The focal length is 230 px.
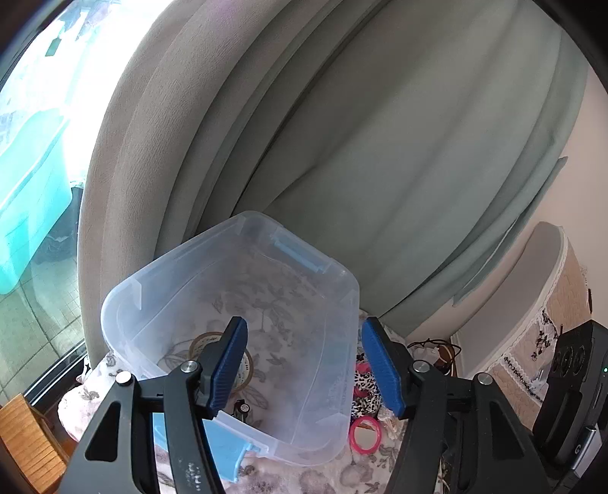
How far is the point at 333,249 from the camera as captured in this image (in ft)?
1.777

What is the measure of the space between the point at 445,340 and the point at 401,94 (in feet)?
2.234

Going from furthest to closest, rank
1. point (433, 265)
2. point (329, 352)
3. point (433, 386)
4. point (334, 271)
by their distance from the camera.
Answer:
point (433, 265) → point (334, 271) → point (329, 352) → point (433, 386)

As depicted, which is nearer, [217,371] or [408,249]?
[217,371]

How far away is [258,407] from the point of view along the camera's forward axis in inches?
10.89

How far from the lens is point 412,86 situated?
0.318 meters

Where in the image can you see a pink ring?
(365, 433)

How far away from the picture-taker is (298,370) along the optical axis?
0.369m

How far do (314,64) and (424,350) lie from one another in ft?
2.337

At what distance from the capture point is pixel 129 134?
0.444ft

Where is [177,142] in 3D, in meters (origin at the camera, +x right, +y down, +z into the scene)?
(-0.114, -0.108, 0.170)

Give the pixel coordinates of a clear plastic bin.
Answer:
(160, 289)

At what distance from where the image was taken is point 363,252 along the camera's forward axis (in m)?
0.541

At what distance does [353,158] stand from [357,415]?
45.6 centimetres

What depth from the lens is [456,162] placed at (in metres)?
0.382

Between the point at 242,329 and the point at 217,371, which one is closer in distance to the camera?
the point at 217,371

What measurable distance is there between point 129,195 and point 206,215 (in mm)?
353

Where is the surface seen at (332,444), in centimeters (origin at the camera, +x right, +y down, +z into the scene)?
(2.2, 13.4, 13.2)

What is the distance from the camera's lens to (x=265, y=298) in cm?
46.7
